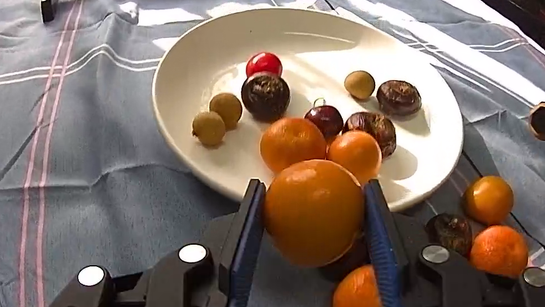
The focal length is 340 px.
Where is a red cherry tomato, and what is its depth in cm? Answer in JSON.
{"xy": [264, 64], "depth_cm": 28.6}
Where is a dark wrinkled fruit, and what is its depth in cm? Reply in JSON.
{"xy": [450, 233], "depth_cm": 20.0}
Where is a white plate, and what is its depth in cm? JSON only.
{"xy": [444, 141], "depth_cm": 26.3}
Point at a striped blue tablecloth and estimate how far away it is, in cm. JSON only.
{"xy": [39, 186], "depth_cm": 18.2}
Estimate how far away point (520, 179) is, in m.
0.267
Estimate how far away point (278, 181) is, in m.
0.111
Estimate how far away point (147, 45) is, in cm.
33.6
